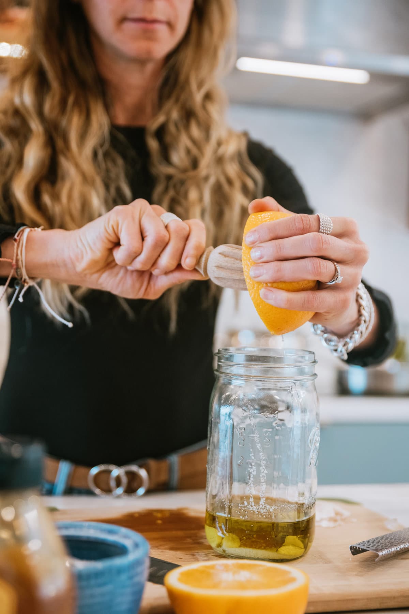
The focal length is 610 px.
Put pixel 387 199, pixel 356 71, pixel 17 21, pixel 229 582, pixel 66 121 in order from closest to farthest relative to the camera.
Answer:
pixel 229 582
pixel 66 121
pixel 17 21
pixel 356 71
pixel 387 199

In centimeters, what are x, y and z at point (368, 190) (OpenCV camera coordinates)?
(75, -53, 279)

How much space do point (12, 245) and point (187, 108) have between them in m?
0.56

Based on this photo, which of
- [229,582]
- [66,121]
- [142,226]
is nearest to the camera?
[229,582]

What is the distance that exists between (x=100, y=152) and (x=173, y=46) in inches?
9.5

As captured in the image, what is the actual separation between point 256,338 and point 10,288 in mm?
1692

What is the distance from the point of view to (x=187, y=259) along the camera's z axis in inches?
29.0

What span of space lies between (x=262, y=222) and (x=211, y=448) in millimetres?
269

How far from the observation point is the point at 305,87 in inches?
92.0

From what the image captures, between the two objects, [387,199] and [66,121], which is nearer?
[66,121]

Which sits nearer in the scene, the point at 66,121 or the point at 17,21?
the point at 66,121

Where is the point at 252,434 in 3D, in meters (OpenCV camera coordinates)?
(0.05, 0.14, 0.69)

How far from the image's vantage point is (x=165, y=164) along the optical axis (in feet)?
3.99

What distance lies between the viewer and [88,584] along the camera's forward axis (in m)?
0.42

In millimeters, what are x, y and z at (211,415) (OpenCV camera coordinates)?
(9, 128, 723)

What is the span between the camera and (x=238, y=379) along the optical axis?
27.1 inches

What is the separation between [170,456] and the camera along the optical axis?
104 centimetres

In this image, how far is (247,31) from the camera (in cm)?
192

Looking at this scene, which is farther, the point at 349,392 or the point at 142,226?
the point at 349,392

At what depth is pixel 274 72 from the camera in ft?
7.01

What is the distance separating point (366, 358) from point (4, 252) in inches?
24.5

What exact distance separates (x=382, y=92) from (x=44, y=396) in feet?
6.09

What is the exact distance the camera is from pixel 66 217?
1.12m
